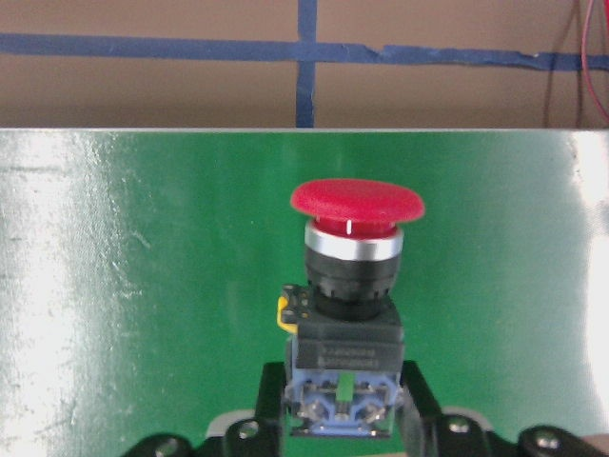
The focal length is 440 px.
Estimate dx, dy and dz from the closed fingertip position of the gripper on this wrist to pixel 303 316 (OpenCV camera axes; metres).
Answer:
(-0.013, -0.030, -0.020)

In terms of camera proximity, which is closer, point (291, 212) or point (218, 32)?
point (291, 212)

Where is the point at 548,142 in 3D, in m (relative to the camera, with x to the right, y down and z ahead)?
(0.105, -0.037, 0.191)

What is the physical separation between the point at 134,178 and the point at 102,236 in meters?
0.03

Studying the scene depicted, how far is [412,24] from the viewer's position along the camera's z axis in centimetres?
23.9

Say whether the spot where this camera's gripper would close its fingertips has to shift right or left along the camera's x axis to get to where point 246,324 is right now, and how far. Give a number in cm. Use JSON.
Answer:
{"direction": "left", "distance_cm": 3.8}

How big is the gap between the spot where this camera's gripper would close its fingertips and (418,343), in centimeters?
6.0

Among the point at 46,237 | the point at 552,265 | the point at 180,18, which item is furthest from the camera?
the point at 180,18

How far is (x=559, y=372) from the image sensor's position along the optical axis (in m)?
0.21

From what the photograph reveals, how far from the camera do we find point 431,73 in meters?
0.25

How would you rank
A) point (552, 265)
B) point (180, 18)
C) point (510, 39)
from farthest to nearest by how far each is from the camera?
1. point (510, 39)
2. point (180, 18)
3. point (552, 265)

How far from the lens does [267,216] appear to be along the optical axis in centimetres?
18.6

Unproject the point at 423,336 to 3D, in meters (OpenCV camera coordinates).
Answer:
(0.054, 0.050, 0.204)

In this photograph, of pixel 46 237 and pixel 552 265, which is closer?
pixel 46 237

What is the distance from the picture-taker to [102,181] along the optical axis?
0.578 feet

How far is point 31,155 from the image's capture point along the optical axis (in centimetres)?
17.1

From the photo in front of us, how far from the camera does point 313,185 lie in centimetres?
14.8

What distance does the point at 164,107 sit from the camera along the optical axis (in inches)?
9.25

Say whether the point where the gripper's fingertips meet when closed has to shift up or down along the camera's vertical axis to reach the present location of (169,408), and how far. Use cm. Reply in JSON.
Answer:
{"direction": "down", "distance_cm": 2.2}

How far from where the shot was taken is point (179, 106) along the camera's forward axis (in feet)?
0.77

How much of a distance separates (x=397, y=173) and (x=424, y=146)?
16 mm

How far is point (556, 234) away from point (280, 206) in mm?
127

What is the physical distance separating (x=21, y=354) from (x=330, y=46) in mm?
207

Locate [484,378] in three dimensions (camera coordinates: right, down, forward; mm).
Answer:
(85, 72, 211)

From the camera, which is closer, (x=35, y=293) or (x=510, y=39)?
(x=35, y=293)

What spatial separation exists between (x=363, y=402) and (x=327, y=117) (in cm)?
15.6
